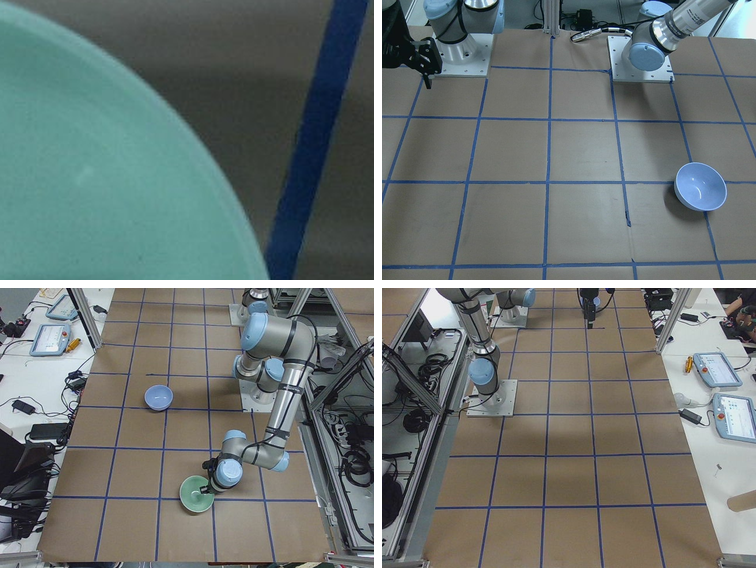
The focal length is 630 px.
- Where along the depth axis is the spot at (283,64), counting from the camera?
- Around 18.0 centimetres.
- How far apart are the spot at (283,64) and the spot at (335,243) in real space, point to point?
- Around 5.5 centimetres.
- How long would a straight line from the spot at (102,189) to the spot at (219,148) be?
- Around 3.6 centimetres.
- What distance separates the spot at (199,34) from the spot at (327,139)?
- Around 4.8 centimetres.
